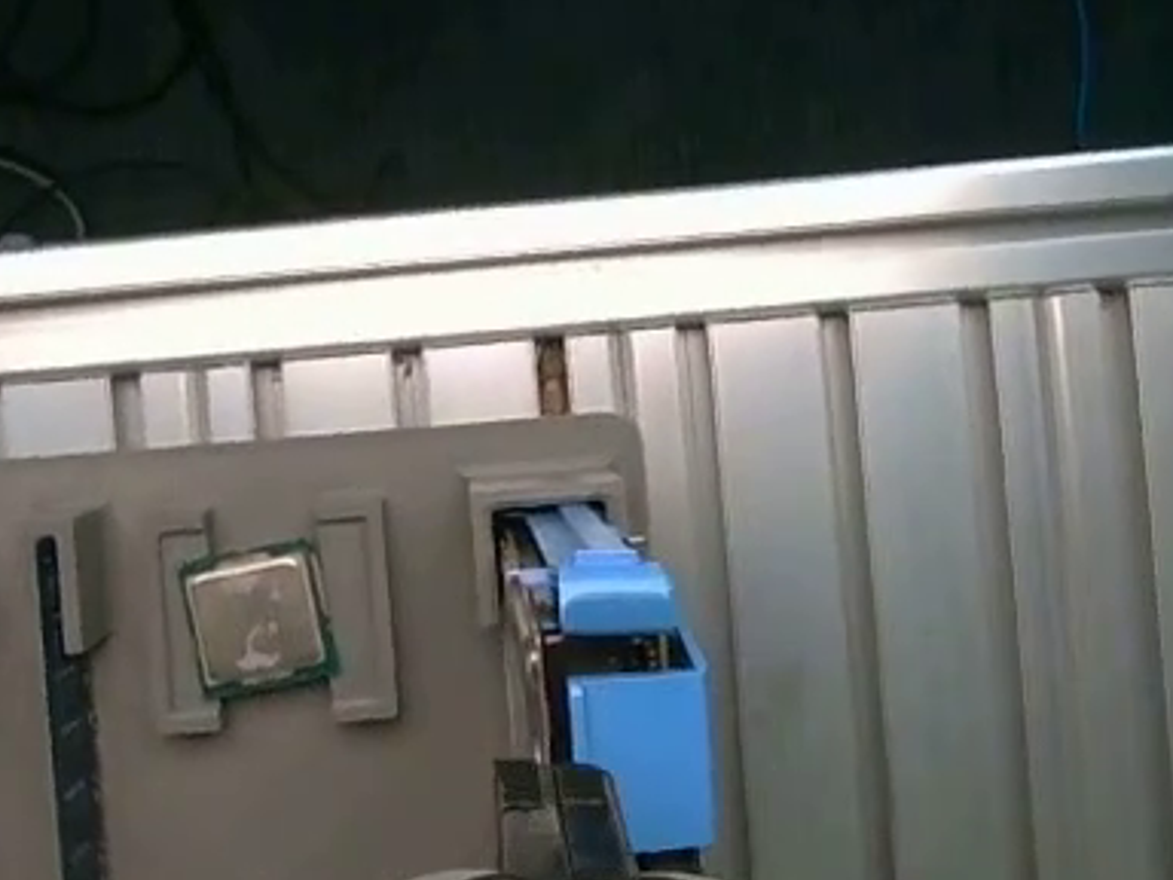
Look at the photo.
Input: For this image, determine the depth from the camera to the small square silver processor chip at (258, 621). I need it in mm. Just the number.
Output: 318
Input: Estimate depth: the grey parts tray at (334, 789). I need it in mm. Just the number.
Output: 330
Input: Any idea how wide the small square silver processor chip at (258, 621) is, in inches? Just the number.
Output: 1.4
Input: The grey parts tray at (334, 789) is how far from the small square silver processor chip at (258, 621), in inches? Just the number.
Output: 2.1
